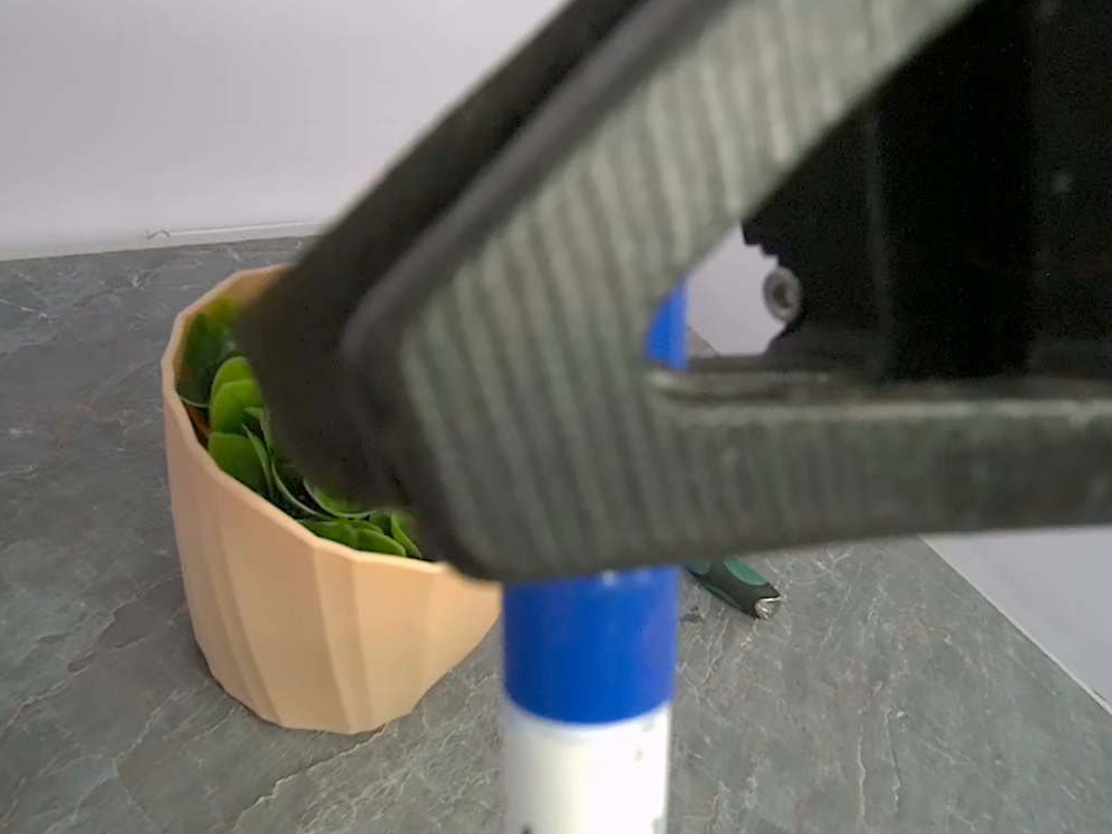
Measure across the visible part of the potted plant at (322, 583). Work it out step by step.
Real size ≈ 13.8 cm
Endpoints: (166, 351), (408, 710)
Size in the image = √((408 − 166)² + (710 − 351)²) = 433 px
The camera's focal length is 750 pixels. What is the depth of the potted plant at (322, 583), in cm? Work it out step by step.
Distance = focal length × real size / size in the image = 750 × 13.8 / 433 = 23.9 cm
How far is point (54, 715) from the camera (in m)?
0.260
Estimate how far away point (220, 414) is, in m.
0.214
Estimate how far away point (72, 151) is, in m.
0.397
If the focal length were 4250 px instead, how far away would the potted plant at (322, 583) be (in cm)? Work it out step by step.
Distance = focal length × real size / size in the image = 4250 × 13.8 / 433 = 135.5 cm
